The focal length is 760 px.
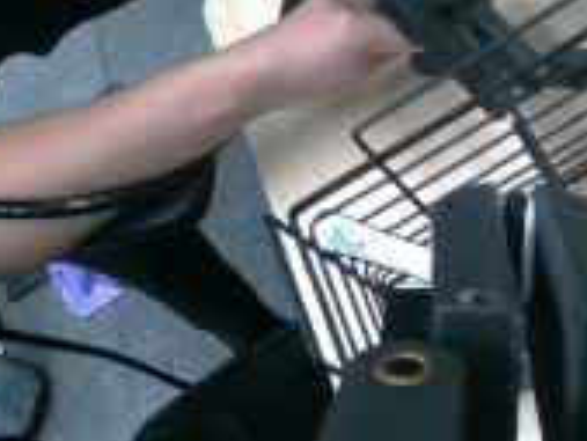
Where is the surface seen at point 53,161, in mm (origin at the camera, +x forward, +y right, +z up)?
(451, -130, 34)

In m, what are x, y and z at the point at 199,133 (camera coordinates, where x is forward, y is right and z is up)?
(0.441, -0.051, 0.049)

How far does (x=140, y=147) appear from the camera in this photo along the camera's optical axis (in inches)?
17.45

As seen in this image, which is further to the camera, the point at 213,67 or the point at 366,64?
the point at 213,67

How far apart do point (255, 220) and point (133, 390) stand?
1.172 feet

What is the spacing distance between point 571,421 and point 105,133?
0.40 m

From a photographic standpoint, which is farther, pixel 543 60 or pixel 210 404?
pixel 210 404

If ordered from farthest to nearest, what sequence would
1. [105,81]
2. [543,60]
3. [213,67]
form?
[105,81] > [213,67] > [543,60]

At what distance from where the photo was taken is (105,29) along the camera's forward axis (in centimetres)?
169.5

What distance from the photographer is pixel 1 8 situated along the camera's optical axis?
133.2 centimetres

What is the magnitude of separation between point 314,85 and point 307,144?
0.08 m

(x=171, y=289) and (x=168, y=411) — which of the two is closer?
(x=171, y=289)

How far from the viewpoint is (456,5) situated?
13.32 inches

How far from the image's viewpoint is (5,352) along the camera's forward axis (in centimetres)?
151.2

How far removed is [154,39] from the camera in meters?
1.60

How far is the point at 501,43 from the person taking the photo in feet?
1.02

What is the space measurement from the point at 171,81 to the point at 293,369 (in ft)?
0.97

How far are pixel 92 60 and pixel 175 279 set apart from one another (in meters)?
1.18

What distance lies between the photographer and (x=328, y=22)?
377 millimetres

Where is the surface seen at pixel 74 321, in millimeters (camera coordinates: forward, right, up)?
(1492, -391, -183)

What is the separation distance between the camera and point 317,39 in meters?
0.38

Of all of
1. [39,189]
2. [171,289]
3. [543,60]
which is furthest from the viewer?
[171,289]

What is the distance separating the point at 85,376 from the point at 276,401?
959mm
